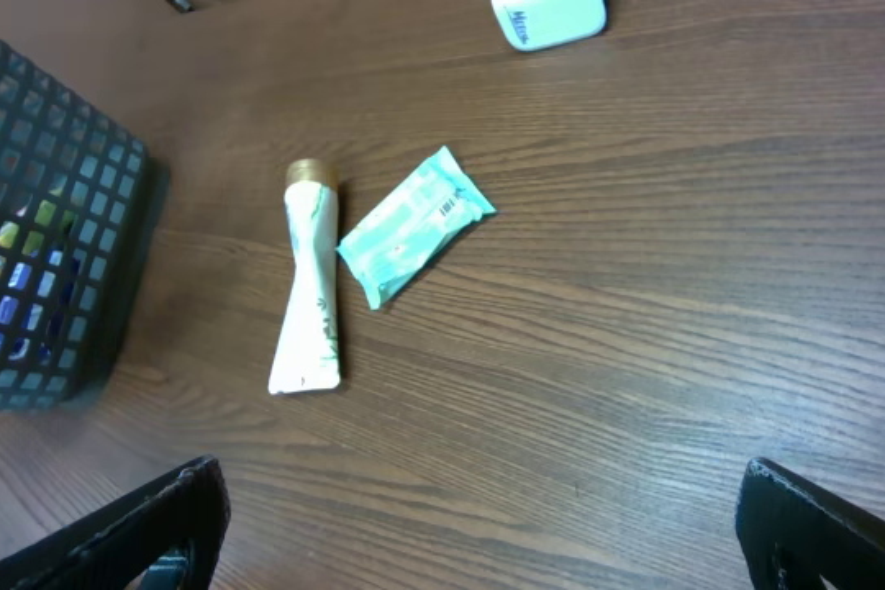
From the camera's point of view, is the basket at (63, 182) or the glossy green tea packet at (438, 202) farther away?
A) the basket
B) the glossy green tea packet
A)
